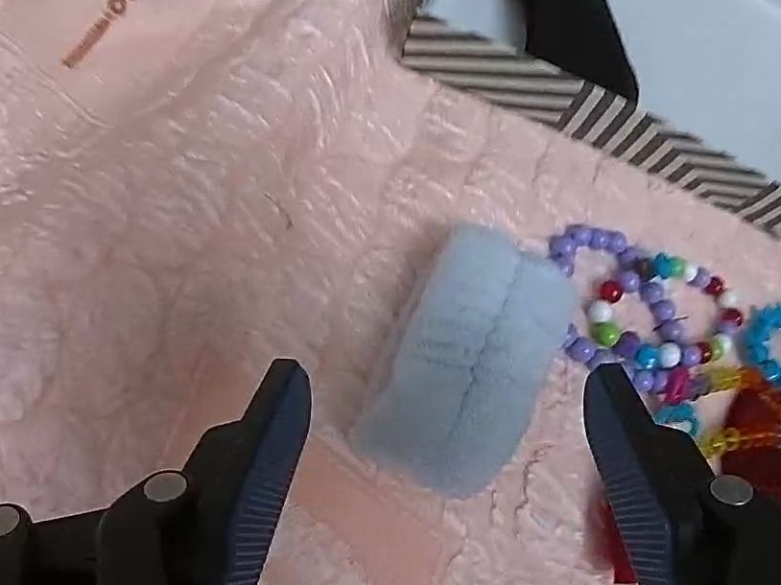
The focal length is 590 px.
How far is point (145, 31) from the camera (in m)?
0.234
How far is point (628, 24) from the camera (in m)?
0.316
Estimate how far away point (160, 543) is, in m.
0.062
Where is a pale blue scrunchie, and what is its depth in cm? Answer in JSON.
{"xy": [467, 362], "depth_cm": 16.6}
